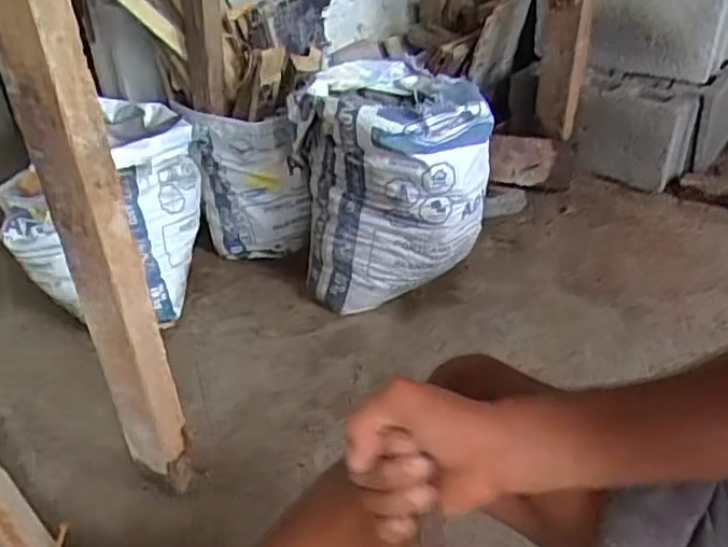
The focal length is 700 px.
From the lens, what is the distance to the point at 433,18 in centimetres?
192.5

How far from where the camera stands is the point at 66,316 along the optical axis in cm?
126.0

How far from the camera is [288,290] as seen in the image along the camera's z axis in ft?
4.380

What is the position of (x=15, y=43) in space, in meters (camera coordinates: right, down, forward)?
(-0.297, -0.196, 0.595)

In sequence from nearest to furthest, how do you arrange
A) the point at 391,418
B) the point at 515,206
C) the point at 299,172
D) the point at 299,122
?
the point at 391,418
the point at 299,122
the point at 299,172
the point at 515,206

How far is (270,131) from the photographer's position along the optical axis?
1.239m

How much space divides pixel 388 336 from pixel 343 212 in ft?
0.734

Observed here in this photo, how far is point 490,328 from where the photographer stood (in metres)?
1.178

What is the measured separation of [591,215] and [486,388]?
1.088 m

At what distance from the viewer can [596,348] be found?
1.136 metres

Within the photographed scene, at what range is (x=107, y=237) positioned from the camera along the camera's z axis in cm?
70.7

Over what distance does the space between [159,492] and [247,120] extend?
2.177ft

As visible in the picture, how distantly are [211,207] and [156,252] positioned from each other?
175 mm

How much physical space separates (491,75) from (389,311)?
2.487 ft

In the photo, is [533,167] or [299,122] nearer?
[299,122]

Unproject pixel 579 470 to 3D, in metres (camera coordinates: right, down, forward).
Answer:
(0.126, 0.115, 0.407)

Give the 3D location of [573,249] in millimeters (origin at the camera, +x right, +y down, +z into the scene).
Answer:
(423, -49, 1410)

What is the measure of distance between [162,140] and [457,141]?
50.1 centimetres

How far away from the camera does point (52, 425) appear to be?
1.052 metres

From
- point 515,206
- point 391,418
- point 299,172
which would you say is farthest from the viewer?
point 515,206

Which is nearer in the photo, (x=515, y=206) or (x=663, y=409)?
(x=663, y=409)

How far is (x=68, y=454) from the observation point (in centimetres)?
100.7

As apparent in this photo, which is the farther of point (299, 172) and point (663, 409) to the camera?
point (299, 172)
